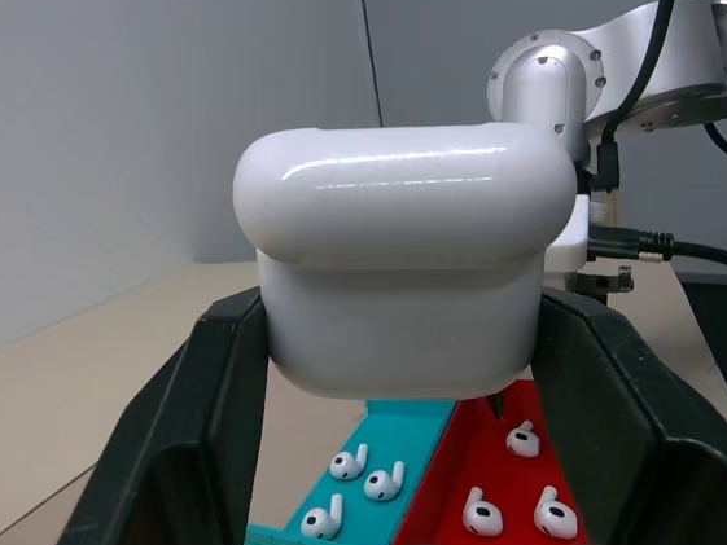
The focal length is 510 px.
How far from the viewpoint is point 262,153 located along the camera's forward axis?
0.248ft

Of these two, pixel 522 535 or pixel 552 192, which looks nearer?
pixel 552 192

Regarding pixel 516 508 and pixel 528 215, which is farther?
pixel 516 508

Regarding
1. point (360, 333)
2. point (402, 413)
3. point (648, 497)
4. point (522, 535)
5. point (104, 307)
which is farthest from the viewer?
point (104, 307)

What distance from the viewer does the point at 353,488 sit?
0.874ft

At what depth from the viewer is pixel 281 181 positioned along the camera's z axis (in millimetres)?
73

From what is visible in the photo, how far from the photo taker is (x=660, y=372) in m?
0.066

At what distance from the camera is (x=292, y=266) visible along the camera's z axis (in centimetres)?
8.3

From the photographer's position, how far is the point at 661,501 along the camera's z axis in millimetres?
63

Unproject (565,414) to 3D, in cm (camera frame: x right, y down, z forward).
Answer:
(3.2, 2.2, 8.0)

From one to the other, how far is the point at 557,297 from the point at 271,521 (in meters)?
0.220

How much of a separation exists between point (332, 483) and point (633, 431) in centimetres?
23.6

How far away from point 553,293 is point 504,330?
0.041 ft

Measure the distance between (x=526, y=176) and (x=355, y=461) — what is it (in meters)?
0.239

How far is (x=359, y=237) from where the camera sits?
0.075m

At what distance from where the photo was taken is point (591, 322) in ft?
0.253

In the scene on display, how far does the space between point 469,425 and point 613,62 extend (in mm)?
208

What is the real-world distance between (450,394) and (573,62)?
238mm

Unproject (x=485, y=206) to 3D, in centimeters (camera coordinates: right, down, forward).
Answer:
(1.7, -0.9, 7.4)

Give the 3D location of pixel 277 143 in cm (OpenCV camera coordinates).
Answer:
(-1.3, -2.0, 7.7)

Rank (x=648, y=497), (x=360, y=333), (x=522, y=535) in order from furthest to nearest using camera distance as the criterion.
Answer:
(x=522, y=535)
(x=360, y=333)
(x=648, y=497)

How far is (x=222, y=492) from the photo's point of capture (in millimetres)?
63

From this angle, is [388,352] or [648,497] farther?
[388,352]
